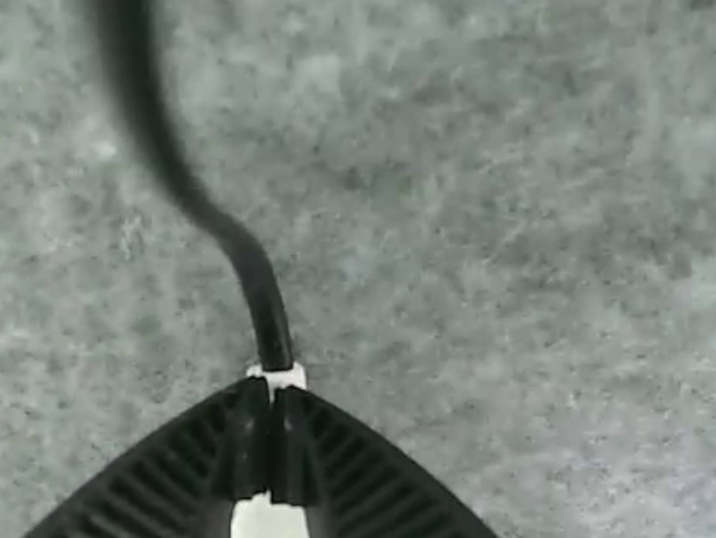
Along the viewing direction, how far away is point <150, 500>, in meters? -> ~0.095 metres.
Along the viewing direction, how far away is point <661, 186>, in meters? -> ~0.121 metres.
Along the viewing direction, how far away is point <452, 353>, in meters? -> ~0.128 metres.
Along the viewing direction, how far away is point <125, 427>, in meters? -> ~0.127 metres.
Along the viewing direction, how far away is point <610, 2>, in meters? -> ~0.111 metres.
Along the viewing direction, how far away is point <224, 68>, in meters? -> ~0.109 metres.
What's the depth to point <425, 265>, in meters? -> ~0.122 metres.
